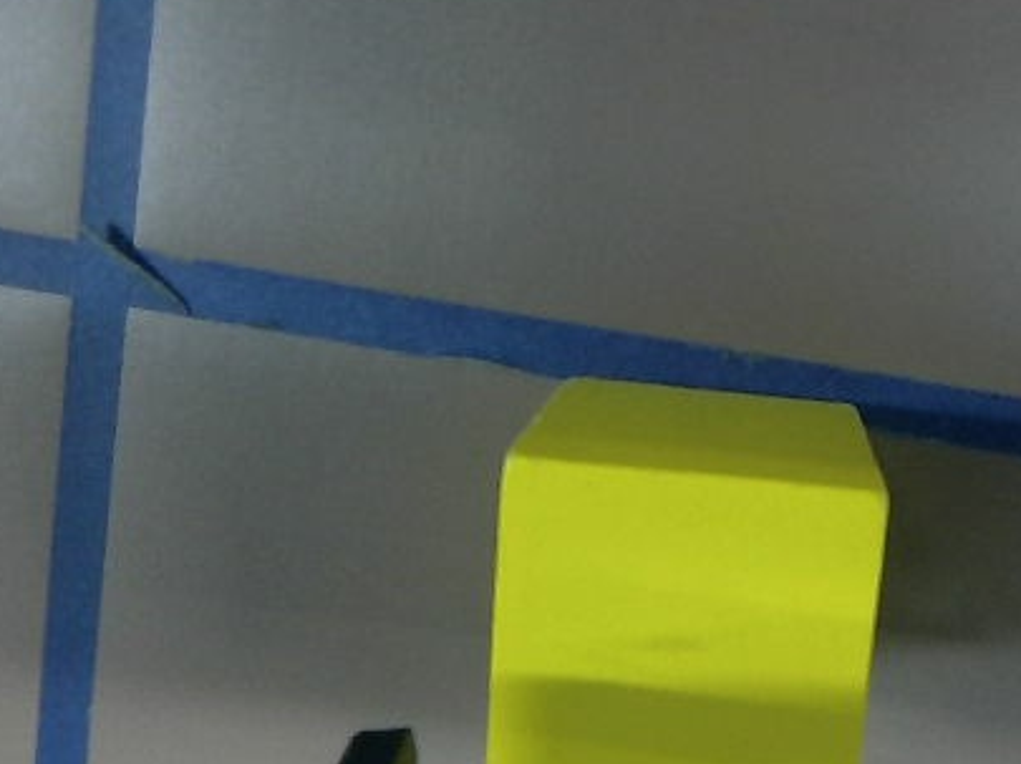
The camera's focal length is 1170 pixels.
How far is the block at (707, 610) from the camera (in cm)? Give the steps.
Real span ≈ 5.0 cm
Opposite edges: (496, 589), (874, 628)
Span in pixels = sqrt((874 - 496)^2 + (628 - 589)^2) = 380 px
Distance from the camera = focal length * real span / span in pixels = 1170 * 5.0 / 380 = 15.4 cm
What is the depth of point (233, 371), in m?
0.203
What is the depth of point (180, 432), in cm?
20.5
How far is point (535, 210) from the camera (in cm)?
19.6
